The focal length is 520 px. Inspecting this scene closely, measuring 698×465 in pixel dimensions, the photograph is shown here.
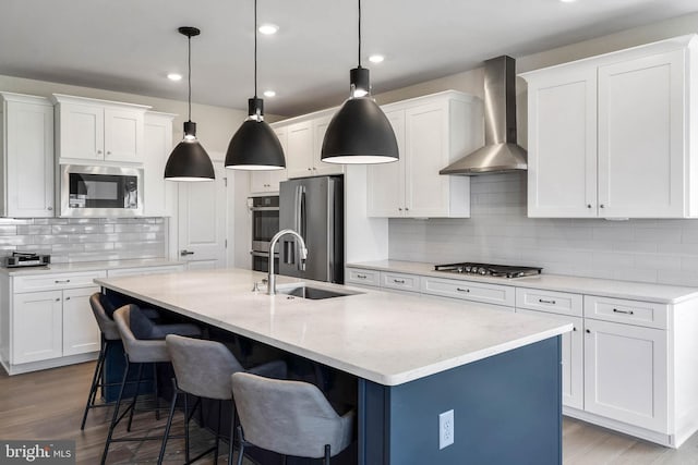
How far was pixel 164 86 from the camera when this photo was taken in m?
5.19

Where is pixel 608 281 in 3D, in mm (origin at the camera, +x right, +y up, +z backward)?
(1797, -340, -3607)

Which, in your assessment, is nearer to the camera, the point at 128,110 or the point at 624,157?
the point at 624,157

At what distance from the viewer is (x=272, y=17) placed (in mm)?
3422

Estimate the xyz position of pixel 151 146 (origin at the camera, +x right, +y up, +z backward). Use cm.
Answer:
(-201, 88, -529)

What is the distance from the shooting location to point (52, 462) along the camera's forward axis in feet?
9.61

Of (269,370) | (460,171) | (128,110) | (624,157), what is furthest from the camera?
(128,110)

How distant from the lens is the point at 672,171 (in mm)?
3092

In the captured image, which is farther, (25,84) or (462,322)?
(25,84)

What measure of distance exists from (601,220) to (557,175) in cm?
49

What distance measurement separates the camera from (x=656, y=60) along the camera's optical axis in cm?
315

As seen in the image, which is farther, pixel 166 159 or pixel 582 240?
pixel 166 159

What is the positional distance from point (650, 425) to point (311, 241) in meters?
3.19

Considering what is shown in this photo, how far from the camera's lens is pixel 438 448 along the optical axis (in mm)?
1755

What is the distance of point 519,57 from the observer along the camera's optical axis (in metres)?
4.27

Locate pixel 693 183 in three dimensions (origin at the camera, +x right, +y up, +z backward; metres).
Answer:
(2.04, 0.29, -3.08)

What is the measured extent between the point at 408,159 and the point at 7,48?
3333mm

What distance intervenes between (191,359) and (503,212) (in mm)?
3033

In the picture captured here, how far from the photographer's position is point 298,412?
1712 mm

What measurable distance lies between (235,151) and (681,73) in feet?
8.73

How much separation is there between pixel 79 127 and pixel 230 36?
1.92 metres

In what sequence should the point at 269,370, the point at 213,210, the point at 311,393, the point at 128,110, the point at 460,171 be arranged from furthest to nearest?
the point at 213,210 → the point at 128,110 → the point at 460,171 → the point at 269,370 → the point at 311,393

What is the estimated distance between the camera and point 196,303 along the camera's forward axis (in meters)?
2.71
